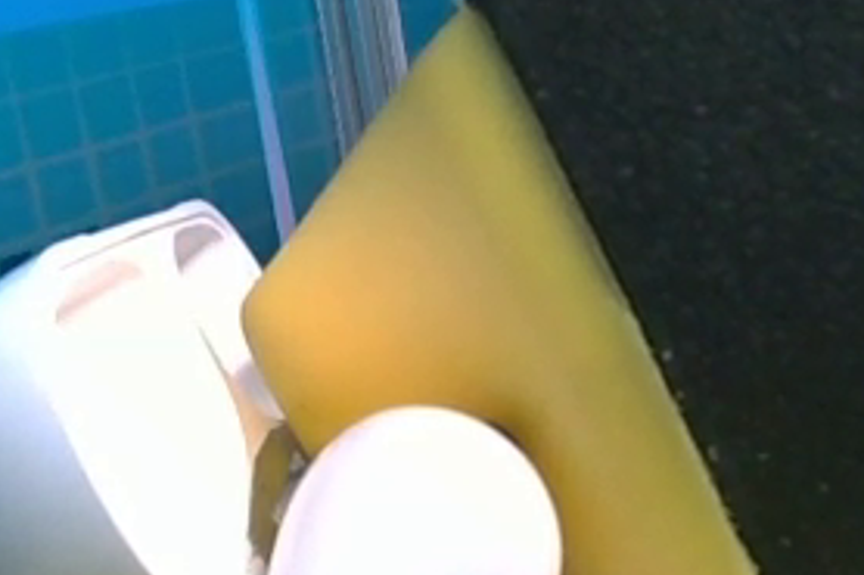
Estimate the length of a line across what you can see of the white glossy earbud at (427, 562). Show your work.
Real size ≈ 1.5 cm
Edges: (271, 562), (560, 562)
Apparent size = 560 − 271 = 289 px
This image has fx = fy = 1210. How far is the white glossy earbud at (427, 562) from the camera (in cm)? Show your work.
Depth = focal length × real size / apparent size = 1210 × 1.5 / 289 = 6.3 cm
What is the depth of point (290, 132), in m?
0.752
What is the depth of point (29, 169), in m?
0.607
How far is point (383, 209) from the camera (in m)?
0.065
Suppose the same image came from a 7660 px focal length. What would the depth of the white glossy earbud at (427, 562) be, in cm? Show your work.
Depth = focal length × real size / apparent size = 7660 × 1.5 / 289 = 39.8 cm
